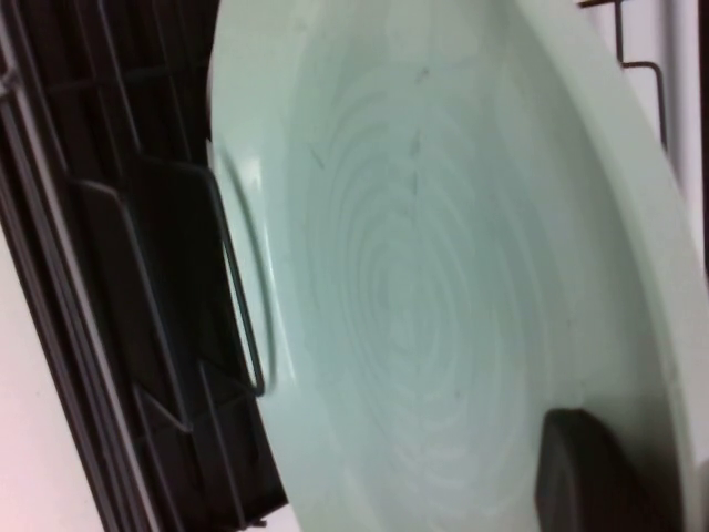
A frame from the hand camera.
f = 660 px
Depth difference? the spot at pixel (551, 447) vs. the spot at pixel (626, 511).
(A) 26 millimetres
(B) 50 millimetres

(A)

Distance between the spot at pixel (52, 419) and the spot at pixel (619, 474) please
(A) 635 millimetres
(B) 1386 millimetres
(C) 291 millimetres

(C)

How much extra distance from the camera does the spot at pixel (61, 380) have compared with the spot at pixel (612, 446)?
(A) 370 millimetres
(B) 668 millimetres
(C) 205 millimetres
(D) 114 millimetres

(C)

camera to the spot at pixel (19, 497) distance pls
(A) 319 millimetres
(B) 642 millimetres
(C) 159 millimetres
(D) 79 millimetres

(A)

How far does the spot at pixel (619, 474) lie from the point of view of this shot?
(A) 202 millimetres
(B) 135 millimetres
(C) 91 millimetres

(C)

